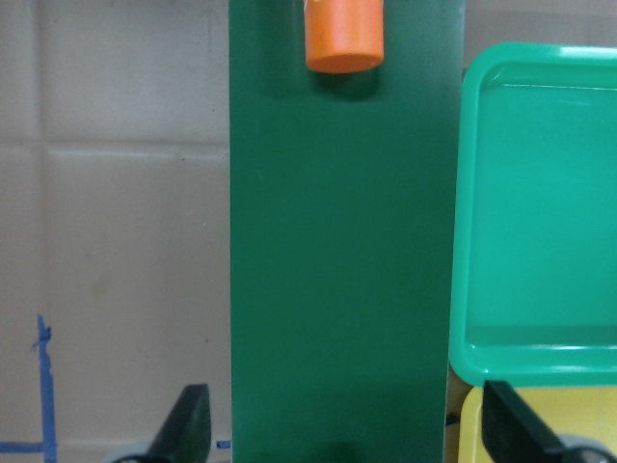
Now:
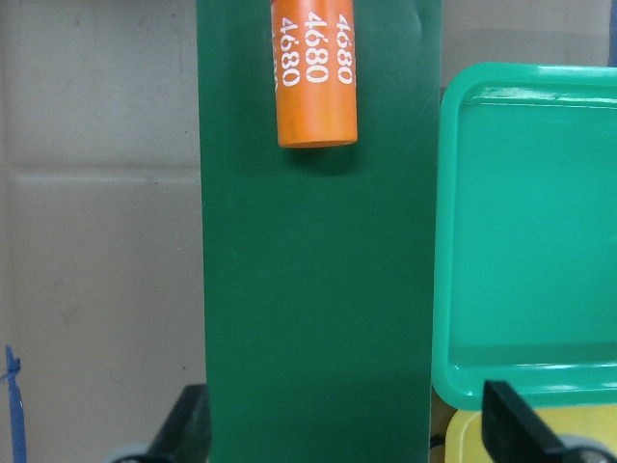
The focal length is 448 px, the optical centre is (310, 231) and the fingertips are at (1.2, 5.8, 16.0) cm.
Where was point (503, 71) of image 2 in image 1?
[525, 52]
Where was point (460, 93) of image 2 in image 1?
[481, 71]
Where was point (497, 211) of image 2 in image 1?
[515, 192]
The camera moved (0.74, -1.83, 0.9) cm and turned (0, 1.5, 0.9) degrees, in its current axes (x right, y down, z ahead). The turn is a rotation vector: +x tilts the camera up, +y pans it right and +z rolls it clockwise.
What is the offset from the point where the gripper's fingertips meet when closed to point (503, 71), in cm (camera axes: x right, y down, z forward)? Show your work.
Match in image 1: (525, 52)
Lens distortion: small
Corrected for the turn = (525, 52) rotated by (0, -1.5, -0.9) degrees = (508, 51)
Disparity in y = 51 - 71 = -20 px
Pixels from centre = 51 - 231 = -180 px
Depth = (focal length · move down - pixels from centre · move ahead) / disparity = (448 · (-1.83) - (-180) · 0.9) / (-20) = (-819.84 - (-162)) / (-20) = -657.84 / (-20) = 32.9 cm
Right of the camera = (x - centre x) · depth / focal length = (503 - 310) · 32.9 / 448 = 14.2 cm
Down from the camera = (y - centre y) · depth / focal length = (71 - 231) · 32.9 / 448 = -11.8 cm
From the fingertips = (right, down, depth) - fingertips = (14.2, -11.8, 32.9) - (1.2, 5.8, 16.0) = (13.0, -17.6, 16.9) cm
Between the fingers? no
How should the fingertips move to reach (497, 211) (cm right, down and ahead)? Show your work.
Match in image 1: (515, 192)
Lens distortion: small
Corrected for the turn = (515, 192) rotated by (0, -1.5, -0.9) degrees = (500, 189)
Disparity in y = 189 - 211 = -22 px
Pixels from centre = 189 - 231 = -42 px
Depth = (focal length · move down - pixels from centre · move ahead) / disparity = (448 · (-1.83) - (-42) · 0.9) / (-22) = (-819.84 - (-37.8)) / (-22) = -782.04 / (-22) = 35.5 cm
Right of the camera = (x - centre x) · depth / focal length = (497 - 310) · 35.5 / 448 = 14.8 cm
Down from the camera = (y - centre y) · depth / focal length = (211 - 231) · 35.5 / 448 = -1.6 cm
From the fingertips = (right, down, depth) - fingertips = (14.8, -1.6, 35.5) - (1.2, 5.8, 16.0) = (13.6, -7.4, 19.5) cm
Between the fingers? no
